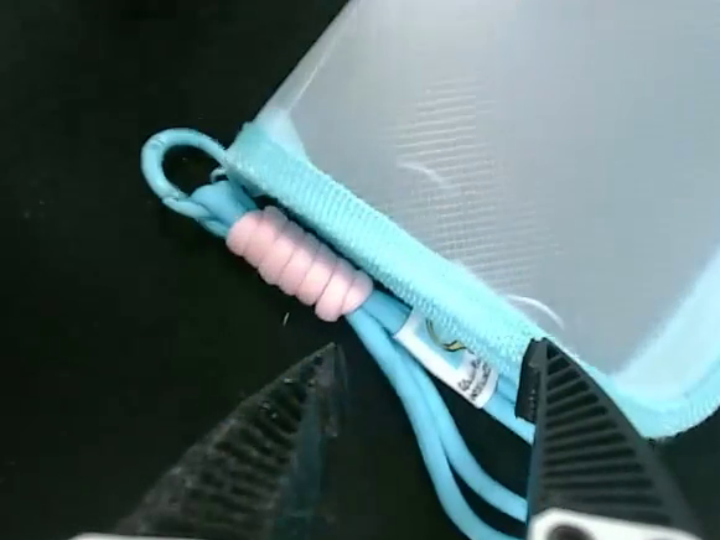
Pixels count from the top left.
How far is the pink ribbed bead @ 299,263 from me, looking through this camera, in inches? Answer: 5.3 in
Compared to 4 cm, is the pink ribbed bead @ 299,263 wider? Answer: No
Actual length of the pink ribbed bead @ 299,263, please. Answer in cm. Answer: 3.5 cm
